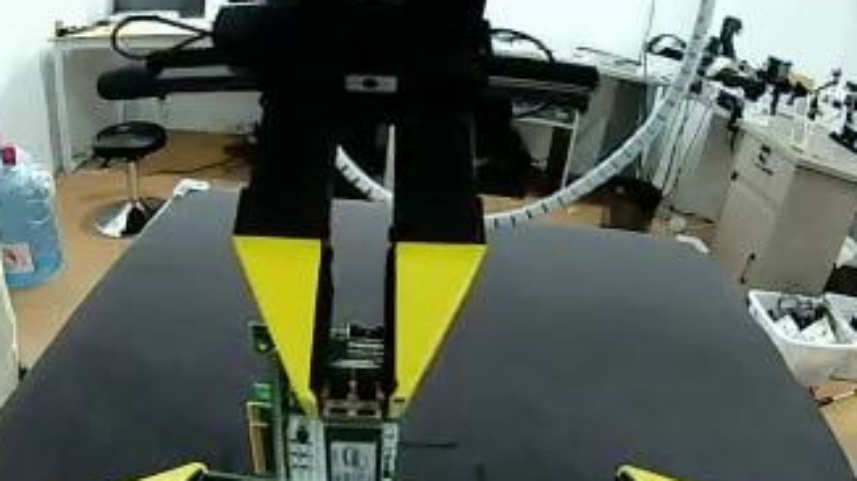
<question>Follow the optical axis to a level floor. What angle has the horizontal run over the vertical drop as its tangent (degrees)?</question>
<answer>62 degrees</answer>
